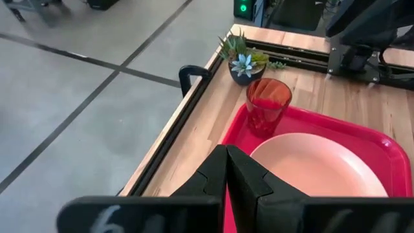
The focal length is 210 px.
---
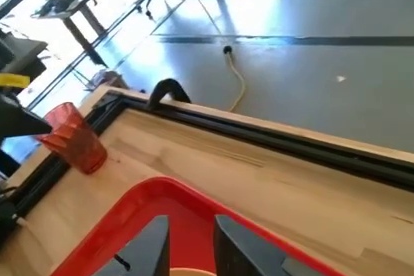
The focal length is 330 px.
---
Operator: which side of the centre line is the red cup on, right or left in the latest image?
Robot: left
